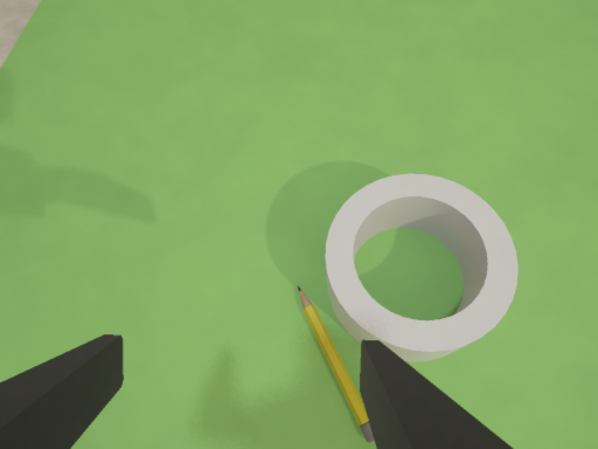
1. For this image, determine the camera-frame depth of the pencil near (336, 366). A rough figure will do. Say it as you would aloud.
Twenty-six centimetres.
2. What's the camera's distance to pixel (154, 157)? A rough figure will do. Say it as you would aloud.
Thirty-four centimetres.
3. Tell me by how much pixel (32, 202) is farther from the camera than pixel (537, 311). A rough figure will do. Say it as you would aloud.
Six centimetres.
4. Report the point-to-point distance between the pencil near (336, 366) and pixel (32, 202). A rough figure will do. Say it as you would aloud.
Twenty-seven centimetres.
